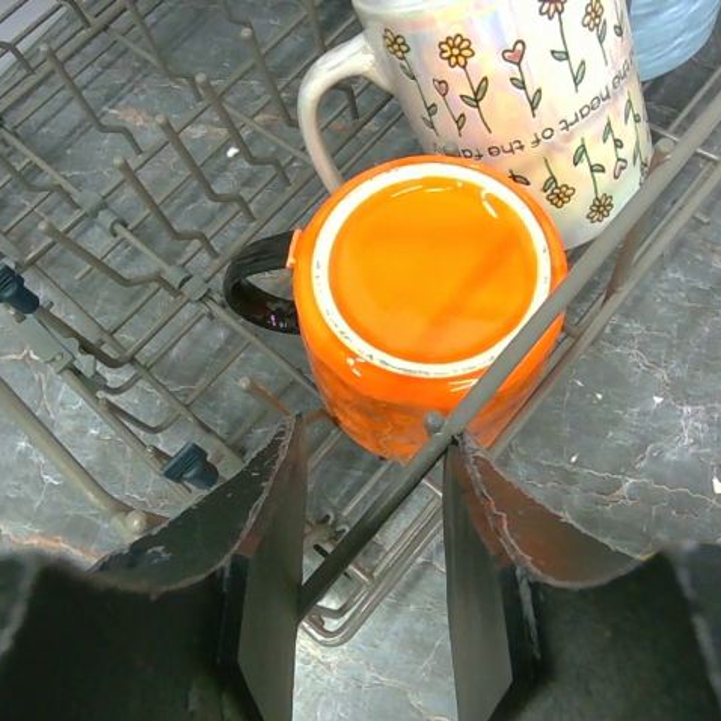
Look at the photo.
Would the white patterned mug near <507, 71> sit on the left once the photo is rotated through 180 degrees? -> yes
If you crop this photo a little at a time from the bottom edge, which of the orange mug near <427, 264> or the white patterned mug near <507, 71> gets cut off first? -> the orange mug
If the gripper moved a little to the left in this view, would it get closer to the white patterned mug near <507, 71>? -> no
